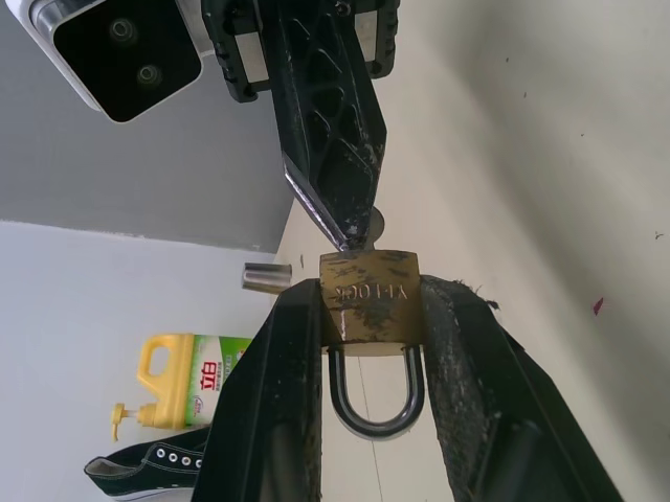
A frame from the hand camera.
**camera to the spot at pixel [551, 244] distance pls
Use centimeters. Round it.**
18 cm

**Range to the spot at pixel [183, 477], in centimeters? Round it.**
49 cm

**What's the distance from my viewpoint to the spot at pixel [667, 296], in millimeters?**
128 mm

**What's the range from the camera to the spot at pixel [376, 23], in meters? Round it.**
0.13 m

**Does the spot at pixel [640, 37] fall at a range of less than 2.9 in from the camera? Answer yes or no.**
No

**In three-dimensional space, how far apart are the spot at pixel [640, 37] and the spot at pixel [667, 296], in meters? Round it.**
0.09 m

